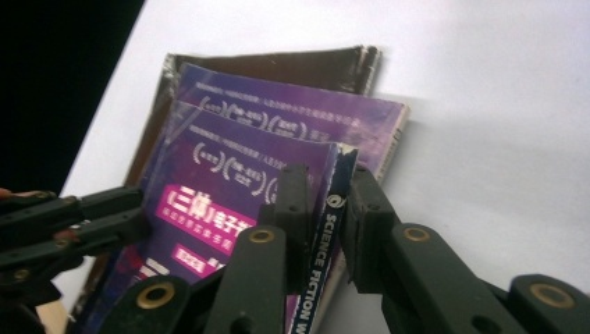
> Would you say the top purple book located at [230, 188] lies more than 4.9 inches from where the camera is?
Yes.
> Give me the depth of the surface at [67, 249]. Answer in a sentence.
The range from the camera to the surface at [67, 249] is 7.0 inches.
> which one is more distant the surface at [464, 312] or the surface at [162, 78]
Answer in a sentence.
Of the surface at [464, 312] and the surface at [162, 78], the camera is farther from the surface at [162, 78].
> I'm trying to figure out if the surface at [274, 245] or the surface at [54, 244] is closer to the camera. Which? Answer in a sentence.
From the camera's viewpoint, the closer of the surface at [274, 245] and the surface at [54, 244] is the surface at [274, 245].
> how about the surface at [284, 159], is it farther than 3.7 inches from the camera
Yes.
